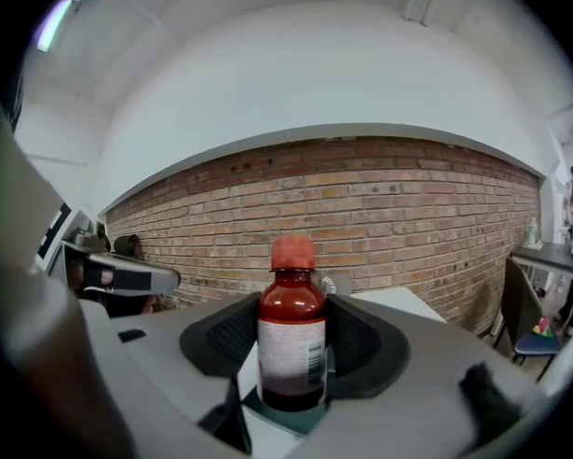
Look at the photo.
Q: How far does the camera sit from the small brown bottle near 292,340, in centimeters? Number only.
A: 7.1
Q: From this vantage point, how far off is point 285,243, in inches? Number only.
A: 3.5
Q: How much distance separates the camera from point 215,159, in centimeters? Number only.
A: 67.2
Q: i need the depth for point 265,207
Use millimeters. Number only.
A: 628
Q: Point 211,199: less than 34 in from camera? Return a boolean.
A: True
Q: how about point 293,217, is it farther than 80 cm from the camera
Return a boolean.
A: False
